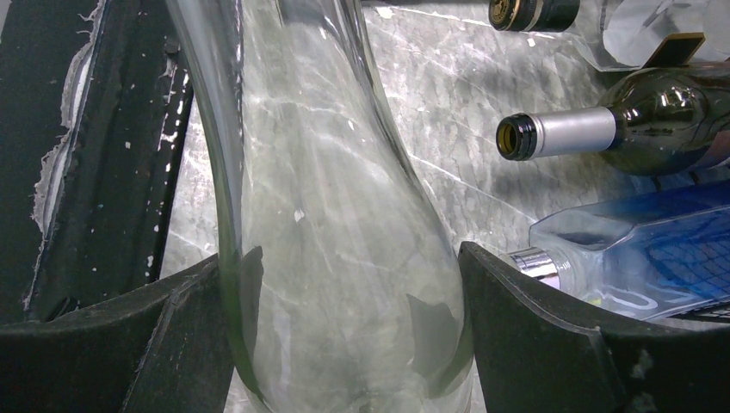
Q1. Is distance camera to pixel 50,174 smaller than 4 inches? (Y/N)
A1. N

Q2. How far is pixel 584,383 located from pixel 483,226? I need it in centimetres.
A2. approx 21.9 centimetres

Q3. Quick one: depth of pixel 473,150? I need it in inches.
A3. Pixel 473,150 sits about 11.2 inches away.

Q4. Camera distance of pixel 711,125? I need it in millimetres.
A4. It's roughly 231 millimetres from the lens.

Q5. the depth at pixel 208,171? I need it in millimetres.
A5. Looks like 250 millimetres.

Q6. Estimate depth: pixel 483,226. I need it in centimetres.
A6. It's about 27.5 centimetres away.

